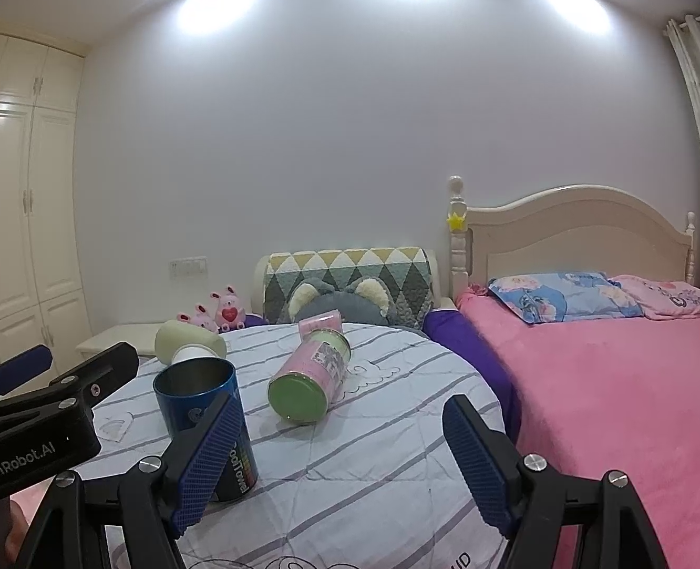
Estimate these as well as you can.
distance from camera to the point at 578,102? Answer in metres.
1.14
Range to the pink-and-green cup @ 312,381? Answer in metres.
0.31
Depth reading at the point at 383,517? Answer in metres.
0.19
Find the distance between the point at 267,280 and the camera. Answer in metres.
1.30
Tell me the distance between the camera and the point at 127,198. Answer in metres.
1.45
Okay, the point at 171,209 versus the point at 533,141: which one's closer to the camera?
point at 533,141
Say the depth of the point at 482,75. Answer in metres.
1.18
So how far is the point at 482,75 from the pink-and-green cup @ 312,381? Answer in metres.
1.52
